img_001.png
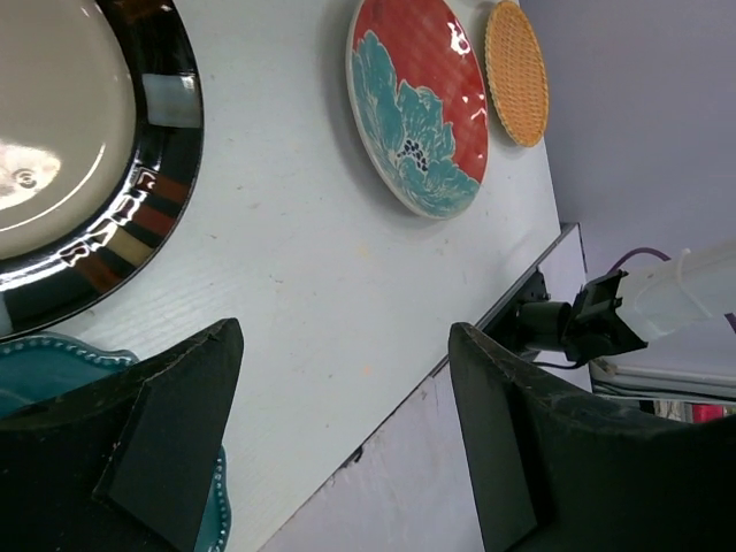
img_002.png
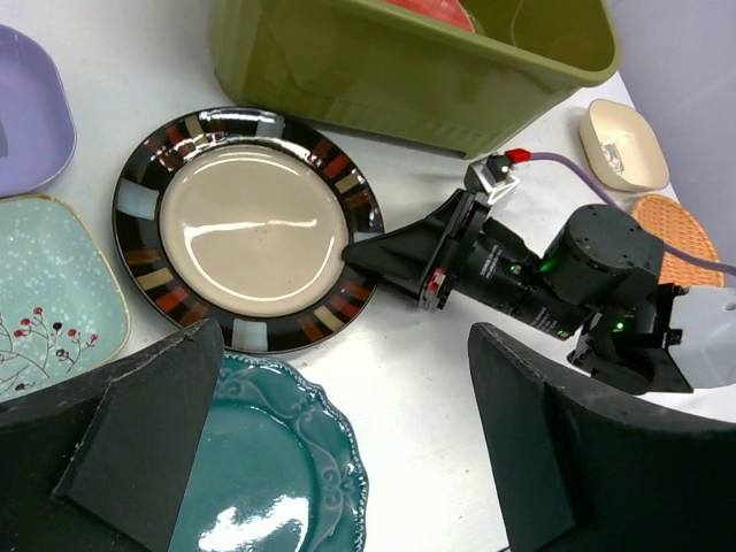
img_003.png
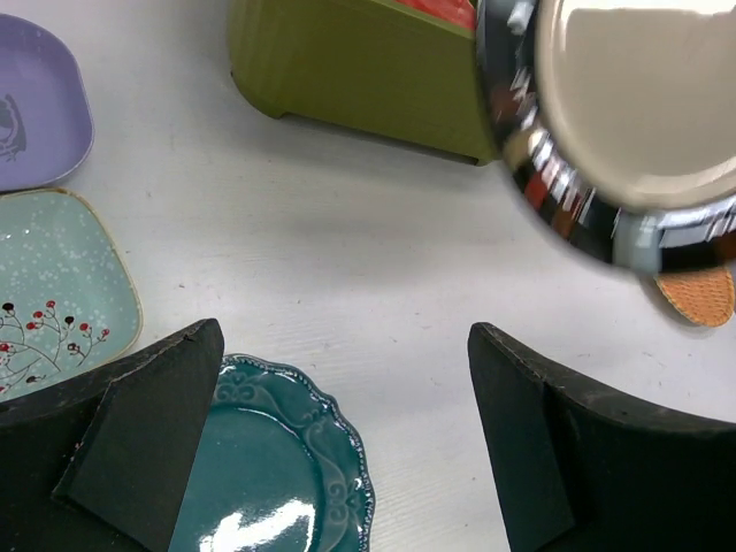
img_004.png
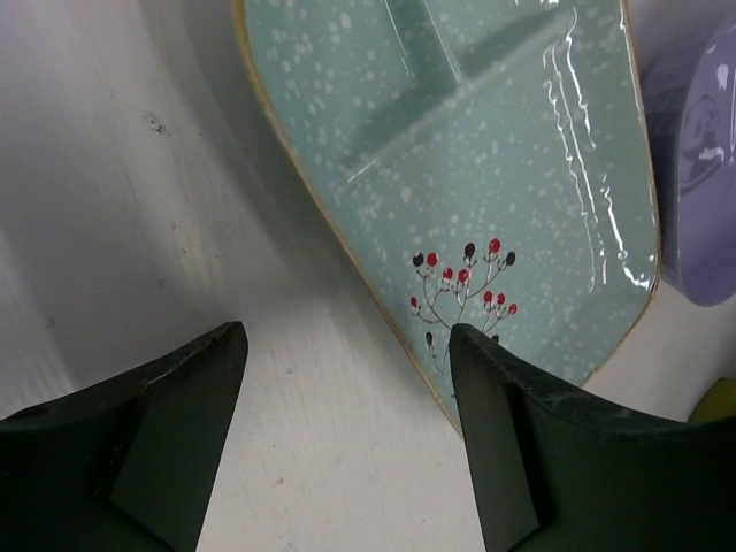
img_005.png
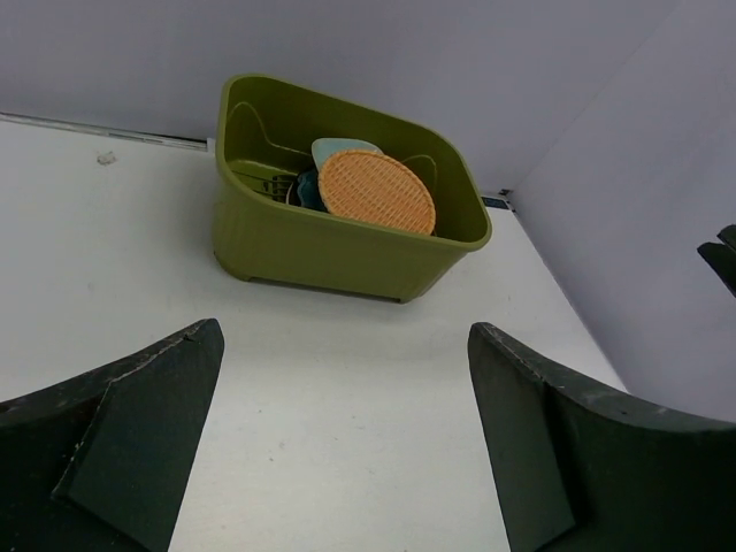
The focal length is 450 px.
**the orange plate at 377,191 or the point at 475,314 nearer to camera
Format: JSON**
{"answer": "orange plate at 377,191"}

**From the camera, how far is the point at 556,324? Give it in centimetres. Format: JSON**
{"answer_cm": 84.2}

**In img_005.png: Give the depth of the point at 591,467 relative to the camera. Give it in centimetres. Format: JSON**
{"answer_cm": 6.9}

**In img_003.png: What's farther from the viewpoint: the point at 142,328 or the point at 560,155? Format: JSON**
{"answer": "point at 142,328"}

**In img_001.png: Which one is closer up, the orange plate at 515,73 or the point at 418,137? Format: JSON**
{"answer": "point at 418,137"}

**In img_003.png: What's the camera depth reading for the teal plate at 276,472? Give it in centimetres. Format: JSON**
{"answer_cm": 32.8}

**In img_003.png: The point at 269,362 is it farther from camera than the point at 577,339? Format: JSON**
{"answer": false}

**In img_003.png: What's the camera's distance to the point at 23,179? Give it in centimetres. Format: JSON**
{"answer_cm": 32.1}

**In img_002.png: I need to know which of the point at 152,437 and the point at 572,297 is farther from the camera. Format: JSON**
{"answer": "point at 572,297"}

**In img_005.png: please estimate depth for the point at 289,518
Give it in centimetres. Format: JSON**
{"answer_cm": 45.9}

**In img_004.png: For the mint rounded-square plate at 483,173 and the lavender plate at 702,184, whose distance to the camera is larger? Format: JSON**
{"answer": "lavender plate"}

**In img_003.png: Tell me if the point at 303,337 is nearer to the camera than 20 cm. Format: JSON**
{"answer": false}

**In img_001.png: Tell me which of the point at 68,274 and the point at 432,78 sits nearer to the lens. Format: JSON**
{"answer": "point at 68,274"}

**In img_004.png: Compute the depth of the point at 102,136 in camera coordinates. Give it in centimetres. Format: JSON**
{"answer_cm": 11.7}

